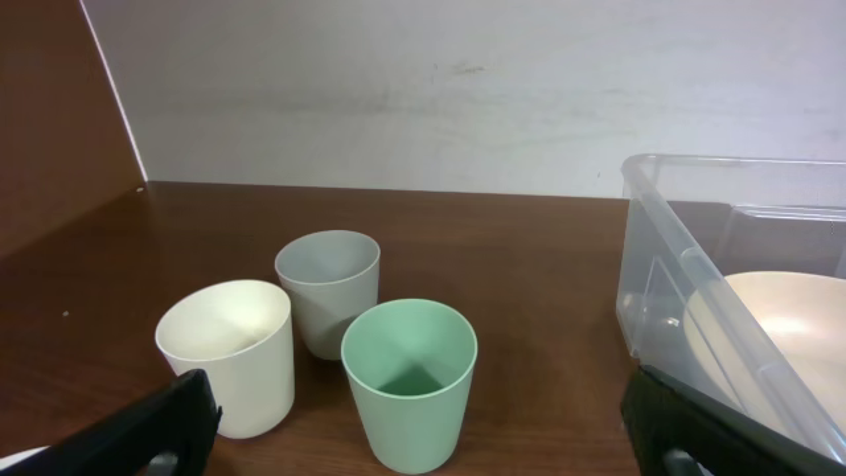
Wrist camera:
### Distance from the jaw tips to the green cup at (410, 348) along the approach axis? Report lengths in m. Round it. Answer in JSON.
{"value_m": 0.16}

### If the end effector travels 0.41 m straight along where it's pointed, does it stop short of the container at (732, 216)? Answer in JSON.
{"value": false}

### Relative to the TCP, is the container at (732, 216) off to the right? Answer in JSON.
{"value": true}

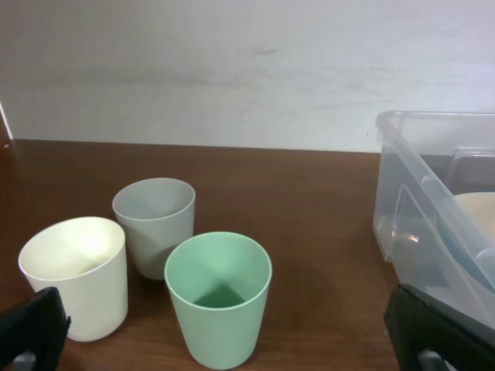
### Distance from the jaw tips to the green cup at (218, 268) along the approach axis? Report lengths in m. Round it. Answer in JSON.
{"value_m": 0.16}

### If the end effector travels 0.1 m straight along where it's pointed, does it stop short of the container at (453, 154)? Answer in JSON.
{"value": true}

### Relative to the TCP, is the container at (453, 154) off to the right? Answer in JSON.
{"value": true}

